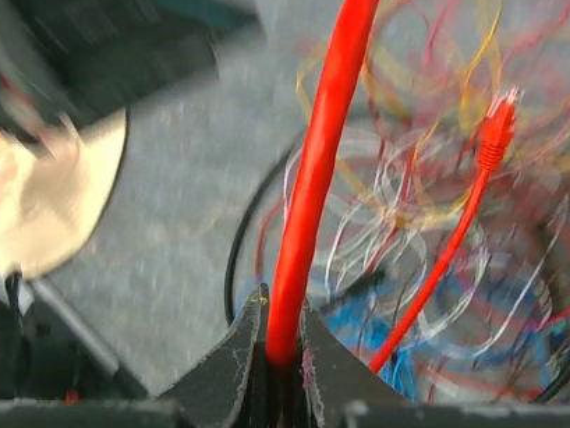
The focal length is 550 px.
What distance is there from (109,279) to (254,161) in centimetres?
19.6

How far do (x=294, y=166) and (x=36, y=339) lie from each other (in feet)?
0.939

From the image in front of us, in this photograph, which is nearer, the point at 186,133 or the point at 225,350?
the point at 225,350

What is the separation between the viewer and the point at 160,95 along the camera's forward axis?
188 mm

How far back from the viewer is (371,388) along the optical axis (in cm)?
8.2

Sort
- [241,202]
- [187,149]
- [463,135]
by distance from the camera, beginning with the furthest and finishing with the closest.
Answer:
[187,149], [241,202], [463,135]

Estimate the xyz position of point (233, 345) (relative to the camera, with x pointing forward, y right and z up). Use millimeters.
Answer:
(102, -10, -25)

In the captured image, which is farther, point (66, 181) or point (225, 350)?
point (66, 181)

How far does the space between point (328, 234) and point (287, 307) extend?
14.09 inches

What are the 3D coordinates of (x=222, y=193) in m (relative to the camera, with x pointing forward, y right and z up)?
(0.531, -0.061, 0.020)

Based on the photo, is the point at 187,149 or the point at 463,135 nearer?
the point at 463,135

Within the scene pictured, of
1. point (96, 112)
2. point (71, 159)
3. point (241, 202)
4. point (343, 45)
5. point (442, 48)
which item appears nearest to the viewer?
point (343, 45)

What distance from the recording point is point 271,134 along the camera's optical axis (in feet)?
1.735

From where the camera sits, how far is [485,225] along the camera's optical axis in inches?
15.50

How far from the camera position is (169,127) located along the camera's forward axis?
60.2 cm

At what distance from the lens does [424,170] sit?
1.428 feet

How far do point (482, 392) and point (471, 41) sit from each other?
0.287 metres

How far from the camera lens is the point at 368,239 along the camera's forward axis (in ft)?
1.433

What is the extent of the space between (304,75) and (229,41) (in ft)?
1.158

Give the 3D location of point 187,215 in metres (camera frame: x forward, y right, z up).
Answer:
(0.543, -0.097, -0.002)

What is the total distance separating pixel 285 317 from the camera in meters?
0.101

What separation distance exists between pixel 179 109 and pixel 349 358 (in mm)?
544

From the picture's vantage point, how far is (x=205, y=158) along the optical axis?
0.560 metres
